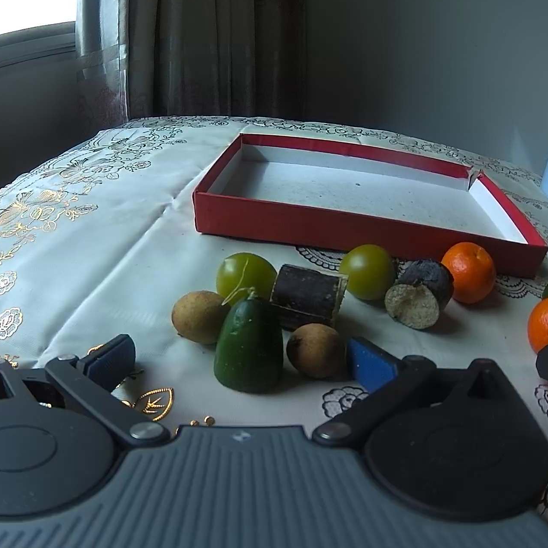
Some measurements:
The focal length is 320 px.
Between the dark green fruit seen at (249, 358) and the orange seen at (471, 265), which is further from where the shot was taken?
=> The orange is the farther one.
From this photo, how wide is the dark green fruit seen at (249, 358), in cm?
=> It's about 2.7 cm across.
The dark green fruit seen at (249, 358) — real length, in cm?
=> 4.0 cm end to end.
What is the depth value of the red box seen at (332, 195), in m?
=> 0.295 m, roughly.
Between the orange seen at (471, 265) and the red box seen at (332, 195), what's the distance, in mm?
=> I get 156 mm.
